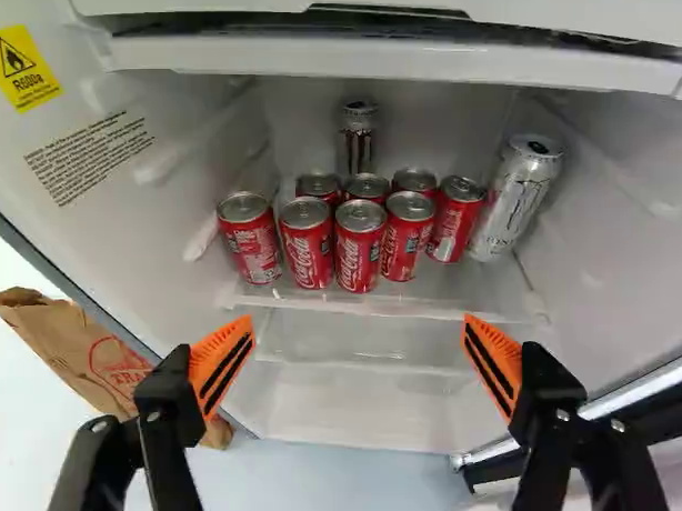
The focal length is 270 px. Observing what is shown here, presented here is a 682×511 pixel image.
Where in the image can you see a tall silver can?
(519, 198)

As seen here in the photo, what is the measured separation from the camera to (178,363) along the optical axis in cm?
12.6

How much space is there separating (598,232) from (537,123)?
181mm

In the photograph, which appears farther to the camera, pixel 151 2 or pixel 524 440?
pixel 151 2

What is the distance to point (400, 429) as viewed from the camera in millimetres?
544

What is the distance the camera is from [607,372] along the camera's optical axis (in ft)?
0.723

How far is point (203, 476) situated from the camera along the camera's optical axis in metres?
0.494

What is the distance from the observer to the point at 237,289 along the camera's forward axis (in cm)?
33.6

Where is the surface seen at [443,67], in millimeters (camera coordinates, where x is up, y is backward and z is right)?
(108, -151, 59)

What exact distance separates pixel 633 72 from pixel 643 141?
0.096m

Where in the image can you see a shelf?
(400, 306)

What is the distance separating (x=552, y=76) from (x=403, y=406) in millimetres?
611

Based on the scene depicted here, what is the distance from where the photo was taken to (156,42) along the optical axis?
0.158 m

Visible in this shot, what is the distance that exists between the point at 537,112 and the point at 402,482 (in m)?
0.650

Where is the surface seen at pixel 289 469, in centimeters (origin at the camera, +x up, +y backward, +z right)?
(-41.1, -50.1, -9.9)

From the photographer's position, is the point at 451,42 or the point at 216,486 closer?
the point at 451,42

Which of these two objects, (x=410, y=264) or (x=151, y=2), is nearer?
(x=151, y=2)

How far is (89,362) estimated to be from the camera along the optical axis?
0.481m

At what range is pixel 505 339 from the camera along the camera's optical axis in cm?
14.1
